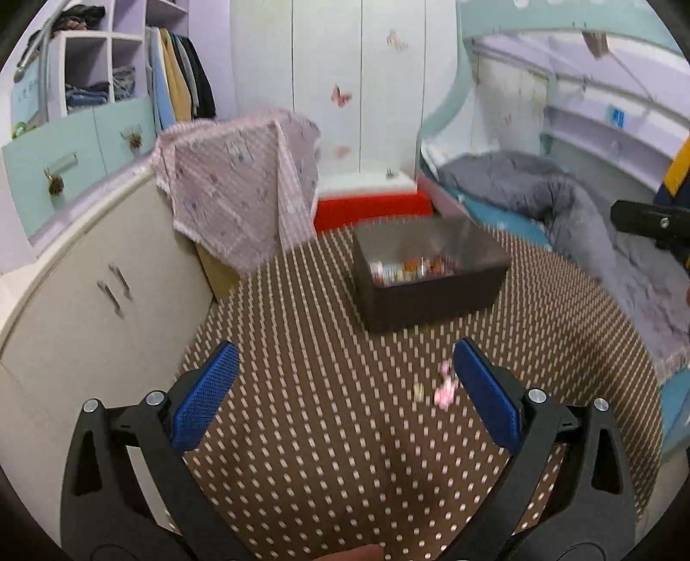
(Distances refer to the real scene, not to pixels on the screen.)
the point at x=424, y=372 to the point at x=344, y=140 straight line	60.4 in.
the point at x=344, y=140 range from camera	58.5 in.
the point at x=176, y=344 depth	30.6 in.
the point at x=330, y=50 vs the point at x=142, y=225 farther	The point at x=330, y=50.
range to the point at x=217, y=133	29.0 in.
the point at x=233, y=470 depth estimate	5.4 in.
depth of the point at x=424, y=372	8.2 in.
